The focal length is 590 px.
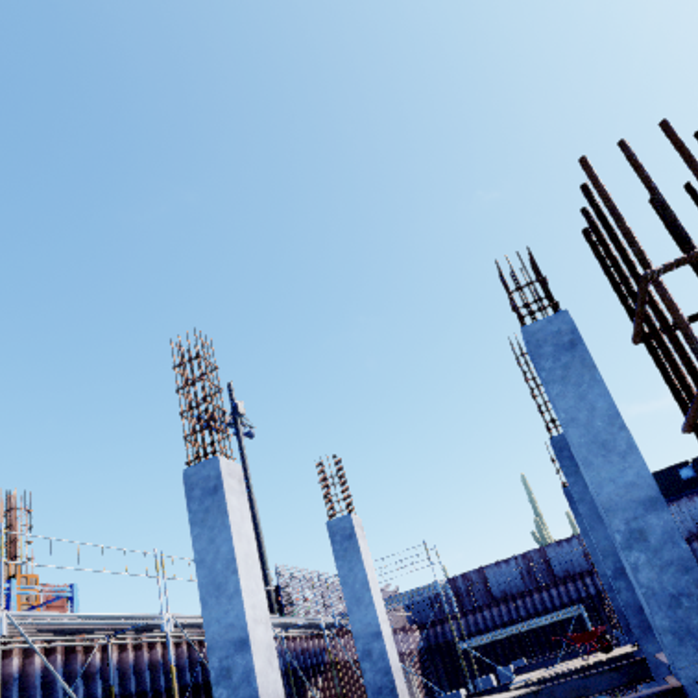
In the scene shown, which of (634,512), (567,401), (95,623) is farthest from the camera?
(95,623)

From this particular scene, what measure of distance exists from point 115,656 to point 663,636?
11.5m

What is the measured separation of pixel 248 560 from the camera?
304 inches

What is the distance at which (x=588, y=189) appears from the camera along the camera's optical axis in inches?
90.2

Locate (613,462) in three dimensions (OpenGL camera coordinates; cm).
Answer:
(291, -127, -624)

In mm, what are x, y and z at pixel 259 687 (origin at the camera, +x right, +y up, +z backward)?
(-1042, -4018, -6684)

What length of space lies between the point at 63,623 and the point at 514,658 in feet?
93.7

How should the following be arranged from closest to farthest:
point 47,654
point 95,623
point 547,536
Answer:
point 95,623 → point 47,654 → point 547,536

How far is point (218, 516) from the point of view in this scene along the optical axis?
25.6 ft

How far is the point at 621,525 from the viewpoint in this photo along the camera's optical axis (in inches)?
234

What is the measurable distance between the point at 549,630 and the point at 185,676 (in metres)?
23.9

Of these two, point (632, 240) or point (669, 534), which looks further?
point (669, 534)

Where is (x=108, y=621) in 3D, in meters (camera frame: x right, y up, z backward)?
(-4.42, -5.08, -10.71)

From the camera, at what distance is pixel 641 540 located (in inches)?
229

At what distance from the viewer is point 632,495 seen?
6032mm

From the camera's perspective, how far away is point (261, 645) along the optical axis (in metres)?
7.11

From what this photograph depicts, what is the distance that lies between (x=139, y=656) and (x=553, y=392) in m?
11.7

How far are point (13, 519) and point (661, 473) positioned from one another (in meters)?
38.0

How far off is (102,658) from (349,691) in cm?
1318

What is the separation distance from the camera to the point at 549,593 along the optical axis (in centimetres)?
3188

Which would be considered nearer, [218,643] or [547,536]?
[218,643]

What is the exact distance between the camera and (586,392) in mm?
6667

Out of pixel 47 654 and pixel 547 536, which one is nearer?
pixel 47 654
